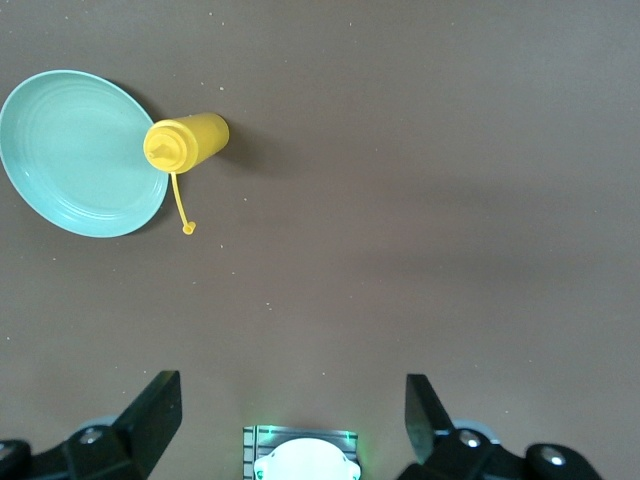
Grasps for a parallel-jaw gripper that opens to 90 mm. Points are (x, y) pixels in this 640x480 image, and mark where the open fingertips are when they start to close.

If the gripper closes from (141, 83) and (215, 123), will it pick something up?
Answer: No

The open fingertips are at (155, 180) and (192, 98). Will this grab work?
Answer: Yes

